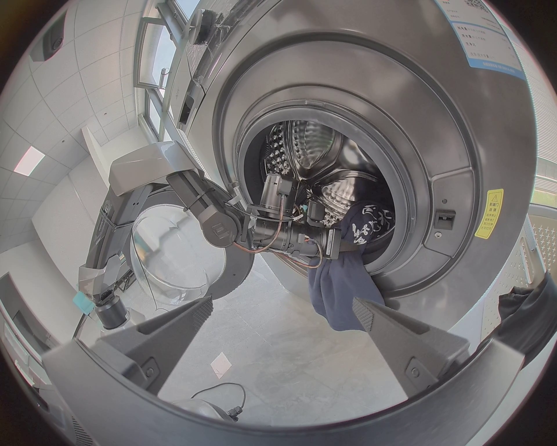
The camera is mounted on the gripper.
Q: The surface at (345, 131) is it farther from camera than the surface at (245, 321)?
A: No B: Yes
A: A
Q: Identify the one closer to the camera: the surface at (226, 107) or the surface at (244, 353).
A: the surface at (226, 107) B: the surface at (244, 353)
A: A
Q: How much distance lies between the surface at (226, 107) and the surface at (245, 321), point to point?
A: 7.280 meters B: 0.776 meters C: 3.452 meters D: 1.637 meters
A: B
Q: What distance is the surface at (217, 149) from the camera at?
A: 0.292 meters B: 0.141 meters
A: A
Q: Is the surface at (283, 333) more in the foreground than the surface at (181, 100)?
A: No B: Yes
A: A
